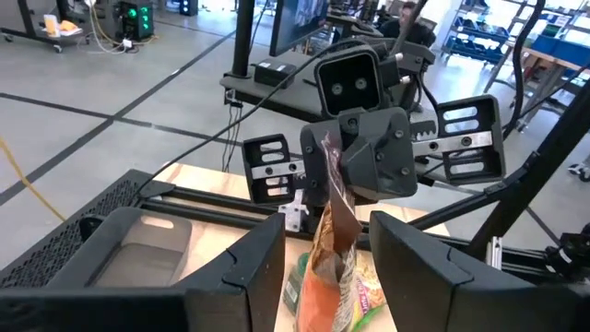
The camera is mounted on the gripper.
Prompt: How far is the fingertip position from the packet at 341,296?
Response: 1.4 inches

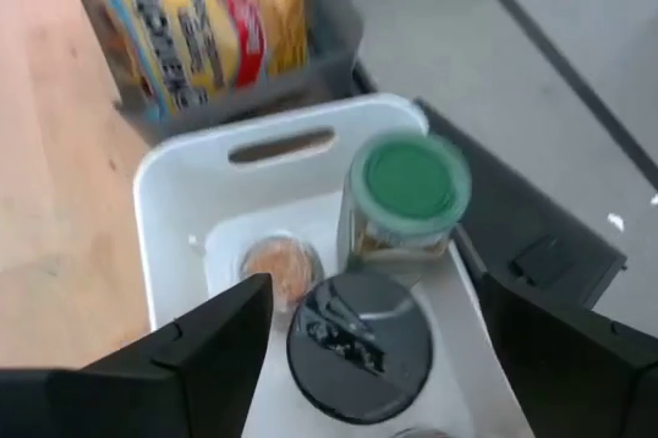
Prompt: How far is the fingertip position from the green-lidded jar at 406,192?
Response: 1.9 inches

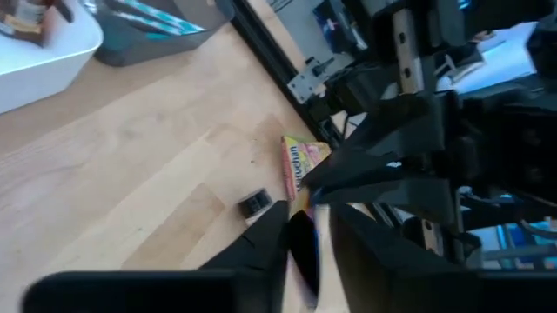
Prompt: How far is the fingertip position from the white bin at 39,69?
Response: 9.7 inches

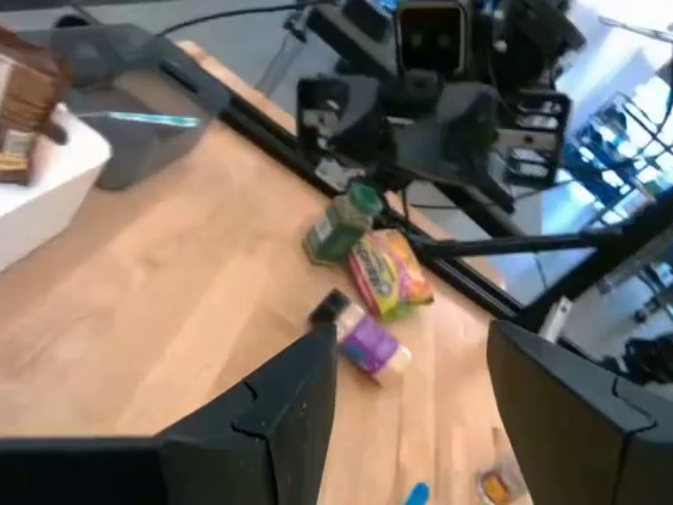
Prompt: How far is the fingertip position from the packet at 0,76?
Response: 14.5 inches

